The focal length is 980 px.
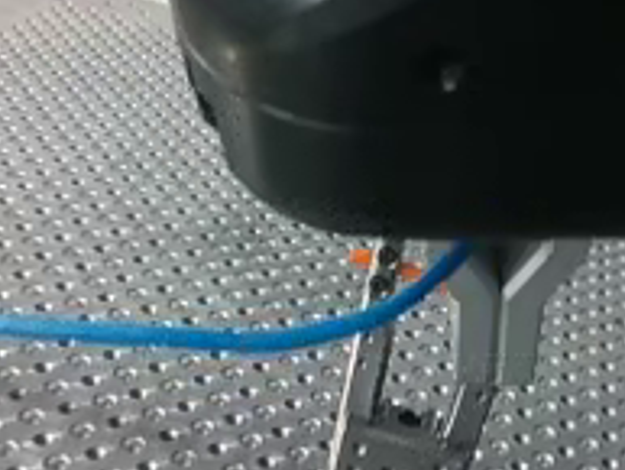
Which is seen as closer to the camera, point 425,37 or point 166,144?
point 425,37

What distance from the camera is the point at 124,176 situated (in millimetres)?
585

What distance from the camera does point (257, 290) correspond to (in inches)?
19.72

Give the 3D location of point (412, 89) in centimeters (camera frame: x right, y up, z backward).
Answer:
(0.8, 1.2, -8.1)

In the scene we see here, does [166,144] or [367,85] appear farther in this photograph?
[166,144]

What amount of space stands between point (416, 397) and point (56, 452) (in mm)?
157

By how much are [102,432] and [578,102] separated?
1.104ft

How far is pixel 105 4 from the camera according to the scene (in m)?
0.85

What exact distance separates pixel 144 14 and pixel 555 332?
492 millimetres

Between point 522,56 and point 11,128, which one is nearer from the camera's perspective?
point 522,56

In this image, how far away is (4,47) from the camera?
72.5 centimetres

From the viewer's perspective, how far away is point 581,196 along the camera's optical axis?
89 millimetres

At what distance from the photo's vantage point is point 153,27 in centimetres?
82.3

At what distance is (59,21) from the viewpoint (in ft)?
2.61

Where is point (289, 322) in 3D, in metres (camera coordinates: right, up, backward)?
(-0.011, -0.042, -0.479)

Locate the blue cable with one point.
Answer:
(92, 329)

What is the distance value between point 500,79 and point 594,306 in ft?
1.58

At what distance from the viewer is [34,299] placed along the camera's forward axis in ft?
1.51
